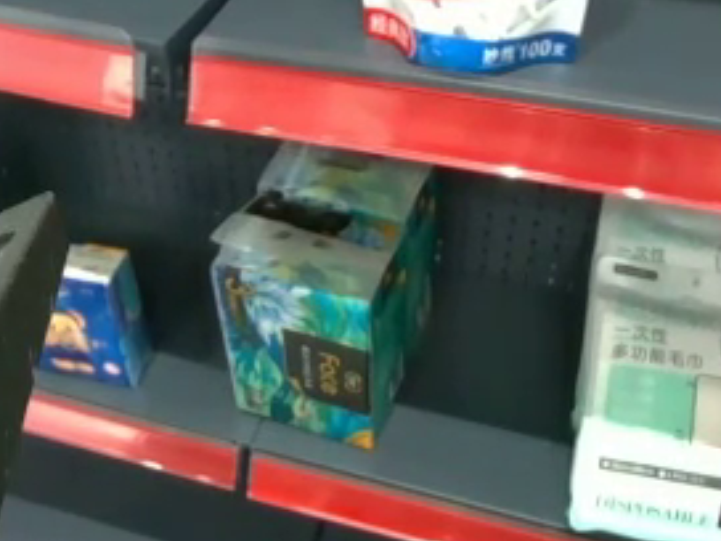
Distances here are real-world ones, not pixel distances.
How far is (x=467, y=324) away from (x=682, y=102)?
1.359 ft

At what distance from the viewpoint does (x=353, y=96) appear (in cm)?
46.2

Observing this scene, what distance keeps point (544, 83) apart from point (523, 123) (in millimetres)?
25

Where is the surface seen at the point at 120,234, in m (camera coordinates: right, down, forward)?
(-0.251, -0.036, 0.892)

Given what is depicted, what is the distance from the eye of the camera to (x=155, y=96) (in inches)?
18.83

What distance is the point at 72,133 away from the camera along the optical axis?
0.841 metres

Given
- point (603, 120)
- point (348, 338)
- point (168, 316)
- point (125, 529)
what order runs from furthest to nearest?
point (125, 529)
point (168, 316)
point (348, 338)
point (603, 120)

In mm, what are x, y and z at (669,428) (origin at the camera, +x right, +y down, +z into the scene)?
(238, 123, 676)

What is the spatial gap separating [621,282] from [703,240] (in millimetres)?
89

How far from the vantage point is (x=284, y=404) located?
0.717 m

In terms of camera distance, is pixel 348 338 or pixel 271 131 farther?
pixel 348 338

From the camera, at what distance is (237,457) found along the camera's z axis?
716 millimetres

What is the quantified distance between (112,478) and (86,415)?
1.169 feet

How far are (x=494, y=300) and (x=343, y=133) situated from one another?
0.414m

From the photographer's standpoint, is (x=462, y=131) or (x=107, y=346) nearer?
(x=462, y=131)

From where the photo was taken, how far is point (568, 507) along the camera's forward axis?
68.8 cm

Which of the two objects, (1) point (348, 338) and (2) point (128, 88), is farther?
(1) point (348, 338)

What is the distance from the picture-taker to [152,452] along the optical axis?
72.9cm

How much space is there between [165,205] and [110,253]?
178 mm

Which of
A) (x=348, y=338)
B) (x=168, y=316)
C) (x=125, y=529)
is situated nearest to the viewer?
(x=348, y=338)

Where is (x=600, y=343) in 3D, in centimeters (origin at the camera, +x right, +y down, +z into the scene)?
(19.1, 6.0, 70.0)

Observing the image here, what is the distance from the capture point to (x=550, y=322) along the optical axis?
82.7 cm

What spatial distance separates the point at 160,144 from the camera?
0.829 m
